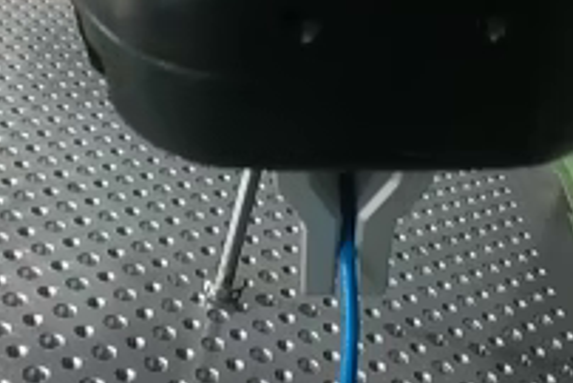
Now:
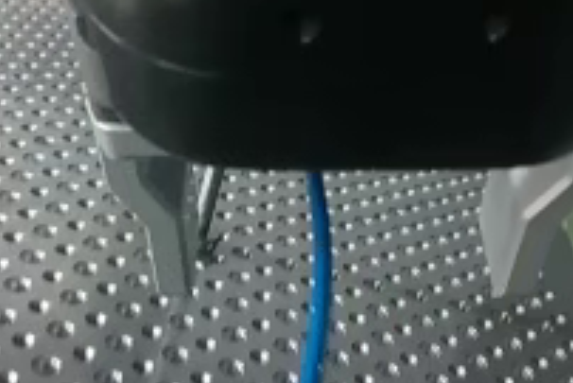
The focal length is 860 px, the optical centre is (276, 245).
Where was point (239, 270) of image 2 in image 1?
[263, 318]
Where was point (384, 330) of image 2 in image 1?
[404, 378]
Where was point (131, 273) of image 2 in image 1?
[158, 325]
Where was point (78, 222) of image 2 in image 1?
[107, 272]
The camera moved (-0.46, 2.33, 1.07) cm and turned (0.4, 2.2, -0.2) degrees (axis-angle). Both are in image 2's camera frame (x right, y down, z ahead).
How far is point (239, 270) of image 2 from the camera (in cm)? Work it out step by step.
Match in image 1: (263, 318)
Lens distortion: small
With the camera's turn undone = (263, 318) rotated by (-0.4, -2.2, 0.2) degrees = (230, 324)
Shift in y = 324 - 270 = 54 px
Pixels from centre = 324 - 245 = 79 px
Depth = (focal length × move down - pixels from centre × move ahead) / shift = (860 × 2.33 - 79 × 1.07) / 54 = (2003.8 - 84.53) / 54 = 1919.27 / 54 = 35.5 cm
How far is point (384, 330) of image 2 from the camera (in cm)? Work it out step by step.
Match in image 1: (404, 378)
Lens distortion: small
With the camera's turn undone = (404, 378) rotated by (-0.4, -2.2, 0.2) degrees = (370, 384)
Shift in y = 384 - 330 = 54 px
Pixels from centre = 384 - 245 = 139 px
Depth = (focal length × move down - pixels from centre × move ahead) / shift = (860 × 2.33 - 139 × 1.07) / 54 = (2003.8 - 148.73) / 54 = 1855.07 / 54 = 34.4 cm
